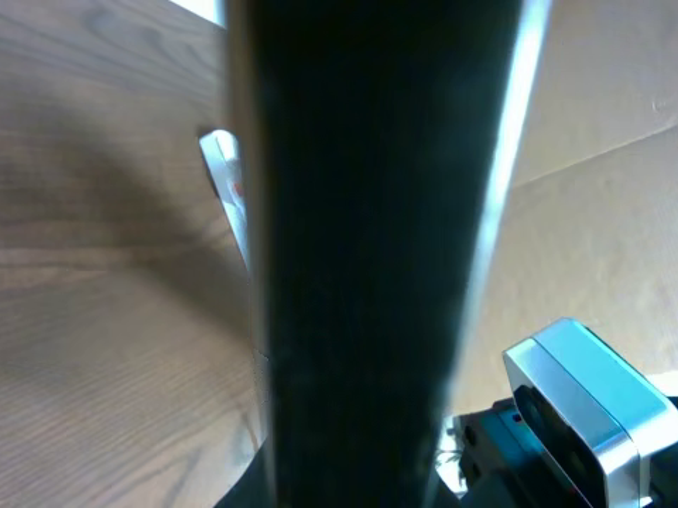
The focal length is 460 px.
Which of pixel column 623, row 318 and pixel column 68, row 435 is at the greater distance from the camera?
Pixel column 623, row 318

Which of pixel column 75, row 62 and pixel column 181, row 43 is at the greater distance from the camera?
Pixel column 181, row 43

In this picture, how far from the camera is pixel column 71, row 52 (centimetres)?
43.9 cm

what is distance of pixel column 204, row 263 to the camera
Answer in centimetres.
51.3 cm

